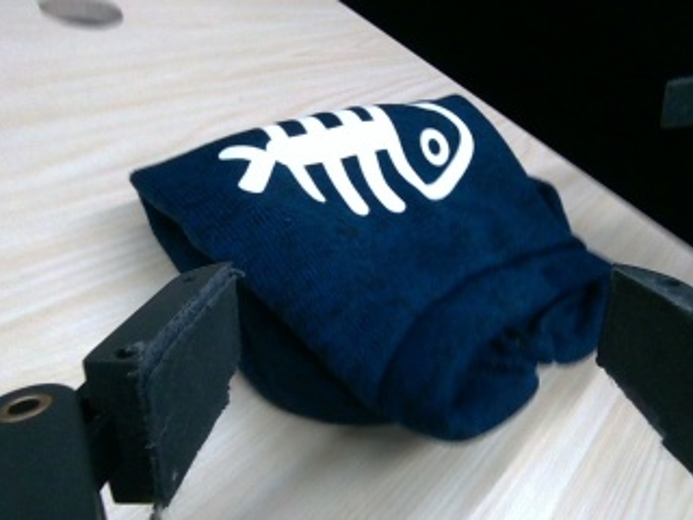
(1) How far is the surface at 295,486 from me, looking through this camera?
Solution: 162 millimetres.
(2) Need the closer of the surface at 423,421 and the surface at 477,332 to the camera.
Solution: It looks like the surface at 423,421 is nearer.
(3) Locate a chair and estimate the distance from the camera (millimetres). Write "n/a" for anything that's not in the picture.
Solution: n/a
(4) Locate the cloth and estimate the distance from the camera (millimetres). Write "n/a" for anything that's not in the picture.
Solution: 397,271, 179 millimetres
